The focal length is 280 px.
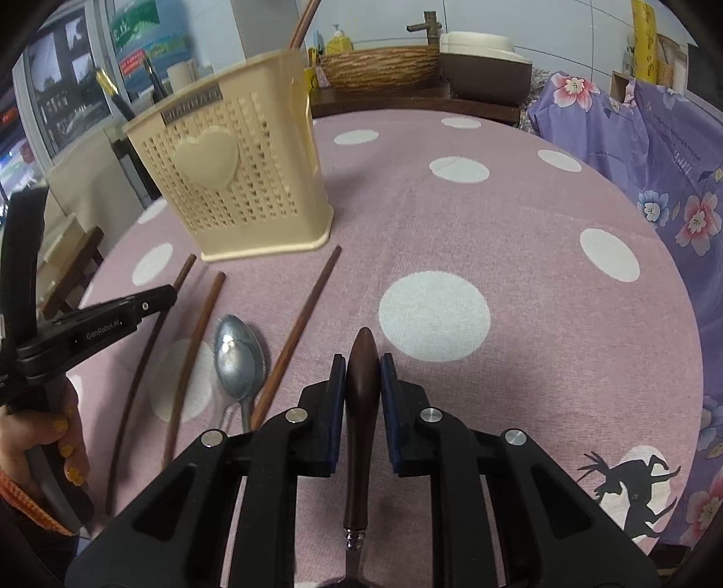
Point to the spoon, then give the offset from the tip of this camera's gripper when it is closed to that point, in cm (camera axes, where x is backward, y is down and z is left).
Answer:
[237, 358], offset (-2.3, 0.3, 7.6)

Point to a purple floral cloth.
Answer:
(669,190)

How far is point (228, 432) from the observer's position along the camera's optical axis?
0.14 meters

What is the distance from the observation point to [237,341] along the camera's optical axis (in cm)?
15.7

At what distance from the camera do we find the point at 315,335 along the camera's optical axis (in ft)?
0.57

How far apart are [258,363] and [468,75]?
0.70 metres

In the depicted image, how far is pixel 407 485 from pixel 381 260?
152 mm

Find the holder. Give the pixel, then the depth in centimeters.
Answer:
[240, 181], 17.8 centimeters

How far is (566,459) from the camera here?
98 millimetres

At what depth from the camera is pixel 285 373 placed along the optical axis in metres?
0.16

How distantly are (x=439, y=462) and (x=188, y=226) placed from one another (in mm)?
257

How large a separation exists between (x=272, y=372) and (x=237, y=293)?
8.5 cm

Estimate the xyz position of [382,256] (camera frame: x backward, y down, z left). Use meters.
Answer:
(-0.210, -0.027, -0.015)

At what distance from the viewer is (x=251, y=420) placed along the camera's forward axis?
0.14 meters

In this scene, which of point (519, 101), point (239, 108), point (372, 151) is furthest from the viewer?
point (519, 101)

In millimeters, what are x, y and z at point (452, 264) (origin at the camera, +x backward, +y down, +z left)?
(-196, -21, -66)

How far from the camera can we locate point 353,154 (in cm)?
35.0

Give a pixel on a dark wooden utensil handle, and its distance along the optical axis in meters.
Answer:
(362,398), 0.108 meters

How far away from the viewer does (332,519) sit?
0.10 m

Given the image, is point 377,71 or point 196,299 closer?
point 196,299

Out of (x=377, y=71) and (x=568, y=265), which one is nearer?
(x=568, y=265)
